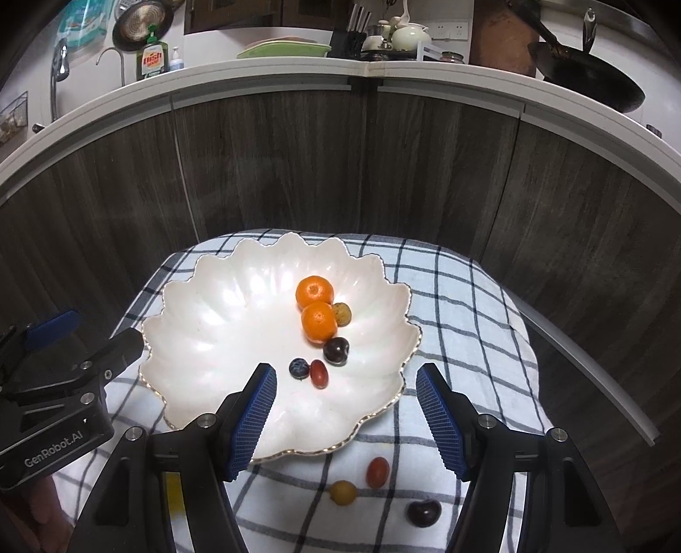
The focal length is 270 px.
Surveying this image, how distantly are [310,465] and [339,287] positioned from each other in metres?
0.212

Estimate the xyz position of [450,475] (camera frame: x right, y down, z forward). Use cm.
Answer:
(9.8, 17.6, 17.8)

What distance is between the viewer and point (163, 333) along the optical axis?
0.243 metres

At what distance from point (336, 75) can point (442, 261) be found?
0.466 m

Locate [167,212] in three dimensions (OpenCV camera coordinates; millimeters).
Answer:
(-346, -132, 448)

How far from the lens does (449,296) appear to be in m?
0.365

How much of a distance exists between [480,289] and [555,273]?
0.517 feet

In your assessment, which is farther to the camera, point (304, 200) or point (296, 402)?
point (304, 200)

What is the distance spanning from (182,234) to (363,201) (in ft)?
1.566

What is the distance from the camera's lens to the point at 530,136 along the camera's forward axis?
1.004 feet

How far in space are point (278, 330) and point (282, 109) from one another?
449 millimetres

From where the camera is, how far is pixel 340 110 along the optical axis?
0.550m

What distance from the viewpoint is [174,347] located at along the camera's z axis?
249mm

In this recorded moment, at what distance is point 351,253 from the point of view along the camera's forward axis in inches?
17.40

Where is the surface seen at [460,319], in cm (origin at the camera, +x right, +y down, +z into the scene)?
(15.9, 5.6, 32.9)

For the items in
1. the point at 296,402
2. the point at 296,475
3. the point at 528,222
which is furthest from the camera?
the point at 528,222

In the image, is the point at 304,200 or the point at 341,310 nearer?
the point at 341,310

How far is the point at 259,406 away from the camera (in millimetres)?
90

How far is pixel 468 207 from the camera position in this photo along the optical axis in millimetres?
467

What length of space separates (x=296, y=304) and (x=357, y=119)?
503 millimetres

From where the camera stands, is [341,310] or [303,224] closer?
[341,310]

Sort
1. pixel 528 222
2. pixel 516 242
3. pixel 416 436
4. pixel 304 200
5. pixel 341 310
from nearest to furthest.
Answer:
pixel 416 436 < pixel 341 310 < pixel 528 222 < pixel 516 242 < pixel 304 200

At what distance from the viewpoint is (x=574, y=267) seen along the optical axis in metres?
0.316
